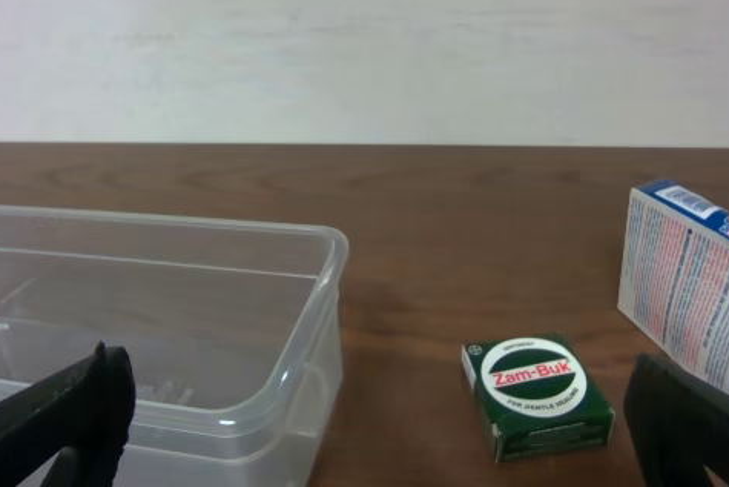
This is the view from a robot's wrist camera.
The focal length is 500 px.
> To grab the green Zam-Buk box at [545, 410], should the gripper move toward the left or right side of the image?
right
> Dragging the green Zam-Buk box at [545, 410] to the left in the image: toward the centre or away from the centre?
toward the centre
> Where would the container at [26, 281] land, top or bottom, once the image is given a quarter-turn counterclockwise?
bottom
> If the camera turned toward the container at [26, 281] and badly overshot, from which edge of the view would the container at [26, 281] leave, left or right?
right
